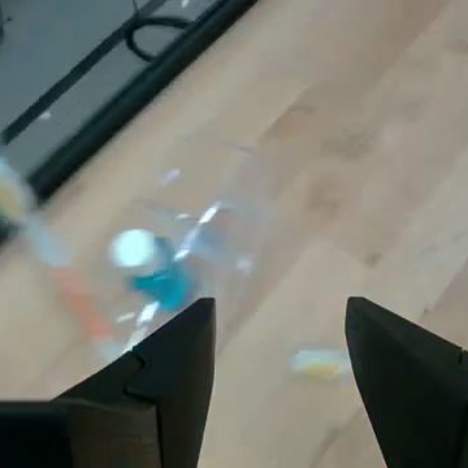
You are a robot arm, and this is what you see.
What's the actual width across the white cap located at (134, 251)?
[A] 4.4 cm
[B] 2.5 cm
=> B
